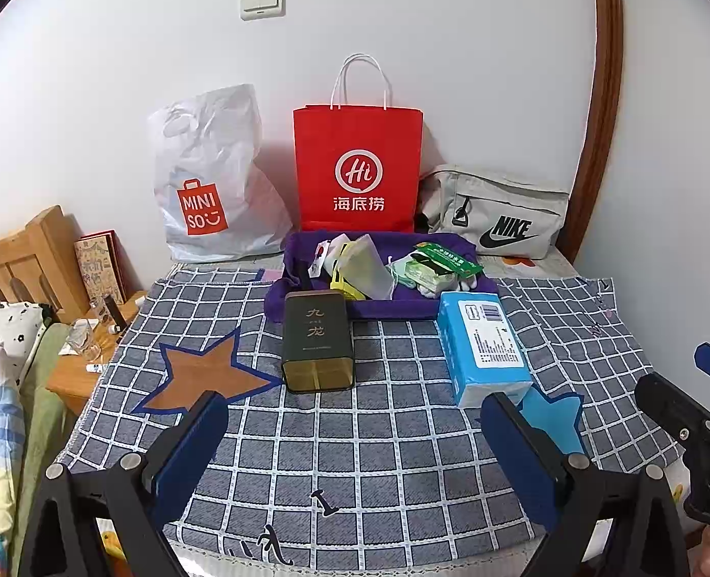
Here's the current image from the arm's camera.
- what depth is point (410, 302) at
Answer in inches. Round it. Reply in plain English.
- Relative to the camera, point (410, 302) sits at a depth of 17 inches.
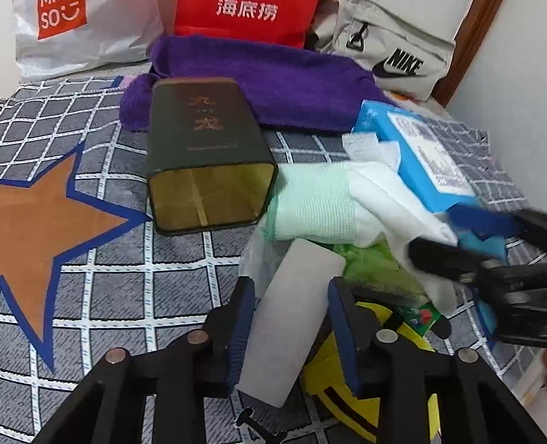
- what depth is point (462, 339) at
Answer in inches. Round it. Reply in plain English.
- Relative to the camera, point (462, 339) sits at a depth of 7 inches.
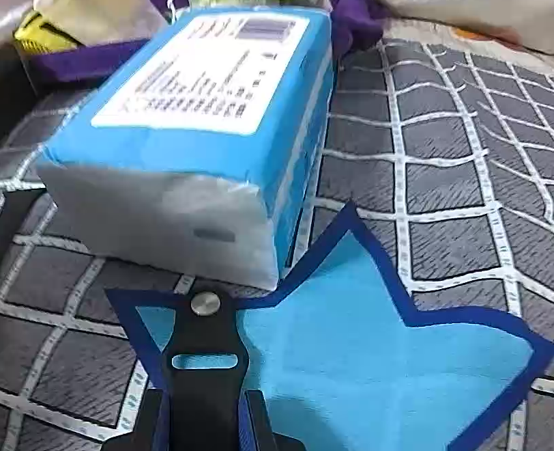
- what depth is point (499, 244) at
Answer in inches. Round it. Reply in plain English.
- Relative to the camera, point (499, 244) sits at a depth of 6 inches.
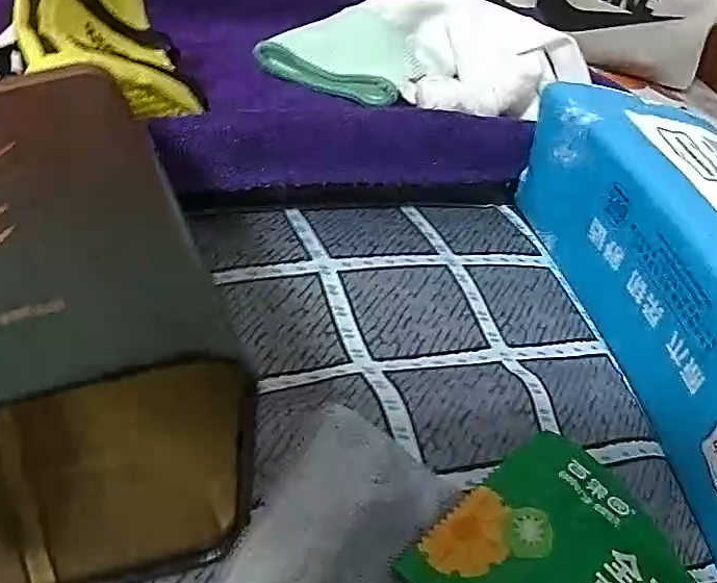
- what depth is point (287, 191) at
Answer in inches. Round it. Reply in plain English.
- Relative to the camera, point (287, 191) sits at a depth of 8 inches.
